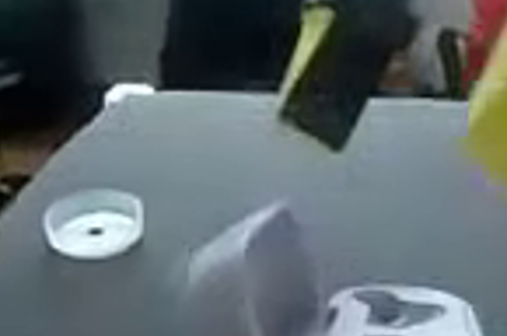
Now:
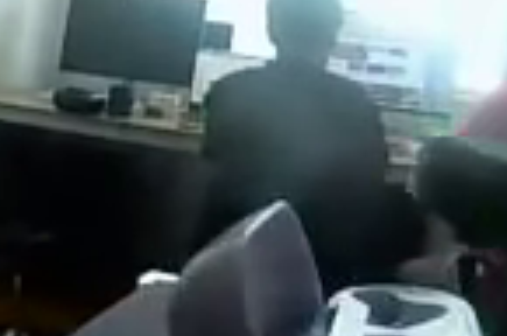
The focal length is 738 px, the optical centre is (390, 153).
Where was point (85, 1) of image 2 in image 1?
out of view
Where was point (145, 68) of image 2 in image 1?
out of view
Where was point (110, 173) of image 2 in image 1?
out of view
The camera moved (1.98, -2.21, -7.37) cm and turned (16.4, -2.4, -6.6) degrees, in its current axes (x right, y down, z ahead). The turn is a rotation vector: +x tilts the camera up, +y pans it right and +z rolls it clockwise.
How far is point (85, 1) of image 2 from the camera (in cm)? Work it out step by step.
Same point in image 1: out of view, so can't triangulate
Depth by eye ≈ 248.9 cm
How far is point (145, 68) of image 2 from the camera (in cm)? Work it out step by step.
Same point in image 1: out of view, so can't triangulate
Depth by eye ≈ 246.9 cm
